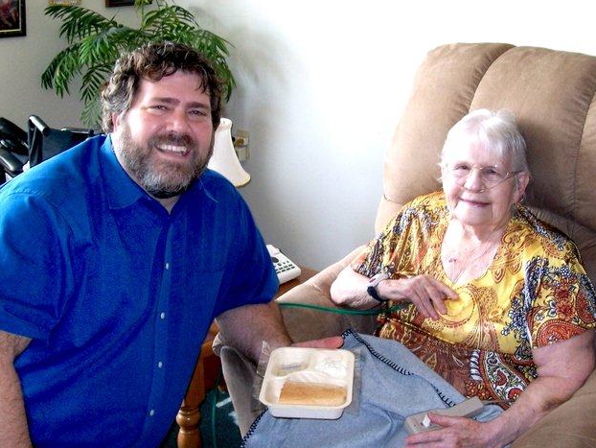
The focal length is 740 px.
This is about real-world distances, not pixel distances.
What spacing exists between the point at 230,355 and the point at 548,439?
716 mm

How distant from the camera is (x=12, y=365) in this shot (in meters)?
1.23

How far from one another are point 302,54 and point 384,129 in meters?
0.47

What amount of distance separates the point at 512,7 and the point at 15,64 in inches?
77.0

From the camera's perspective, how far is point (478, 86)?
1.87 meters

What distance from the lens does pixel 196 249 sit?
1.47 m

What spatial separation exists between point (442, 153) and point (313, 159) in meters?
1.16

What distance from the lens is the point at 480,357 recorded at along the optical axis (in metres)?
1.64

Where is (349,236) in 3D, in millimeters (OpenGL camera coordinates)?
(201, -49, -2891)

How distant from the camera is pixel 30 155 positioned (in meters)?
2.31

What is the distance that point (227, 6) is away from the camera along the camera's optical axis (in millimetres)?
3060

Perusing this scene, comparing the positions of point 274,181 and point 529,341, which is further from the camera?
point 274,181

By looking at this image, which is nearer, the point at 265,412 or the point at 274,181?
the point at 265,412

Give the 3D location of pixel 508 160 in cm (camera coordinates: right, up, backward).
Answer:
(47, 14, -166)

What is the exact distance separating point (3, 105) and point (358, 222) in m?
1.52

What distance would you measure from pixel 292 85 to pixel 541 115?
137cm

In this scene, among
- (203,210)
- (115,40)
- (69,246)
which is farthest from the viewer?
(115,40)

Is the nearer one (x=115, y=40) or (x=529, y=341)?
(x=529, y=341)

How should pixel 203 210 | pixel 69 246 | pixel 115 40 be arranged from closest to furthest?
pixel 69 246, pixel 203 210, pixel 115 40

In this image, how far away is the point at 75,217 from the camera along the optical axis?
128 centimetres

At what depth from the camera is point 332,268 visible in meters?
2.03

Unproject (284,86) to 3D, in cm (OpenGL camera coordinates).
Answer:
(-6, 55, -295)

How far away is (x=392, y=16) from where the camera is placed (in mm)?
2519
